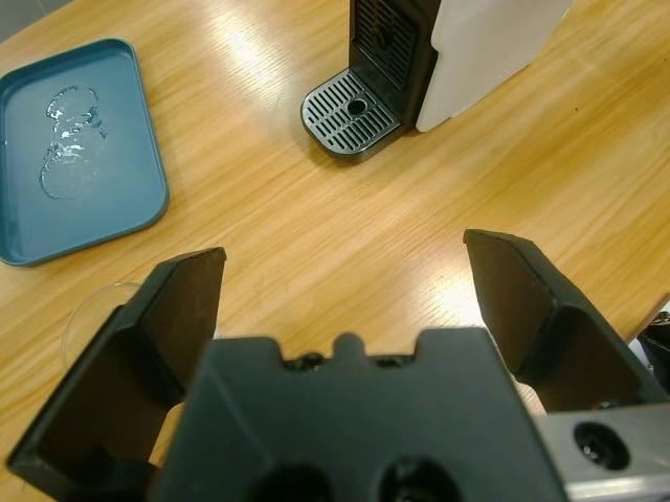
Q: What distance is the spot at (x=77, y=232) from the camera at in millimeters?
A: 292 mm
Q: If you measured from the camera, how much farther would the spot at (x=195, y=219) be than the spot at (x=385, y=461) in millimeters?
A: 258 mm
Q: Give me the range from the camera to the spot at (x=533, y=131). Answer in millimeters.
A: 328 mm
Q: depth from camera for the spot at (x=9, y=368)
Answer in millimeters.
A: 262 mm
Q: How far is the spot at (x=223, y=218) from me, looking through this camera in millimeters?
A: 300 mm
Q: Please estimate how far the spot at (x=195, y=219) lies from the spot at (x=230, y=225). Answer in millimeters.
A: 35 mm
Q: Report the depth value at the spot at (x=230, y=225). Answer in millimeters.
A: 298 mm
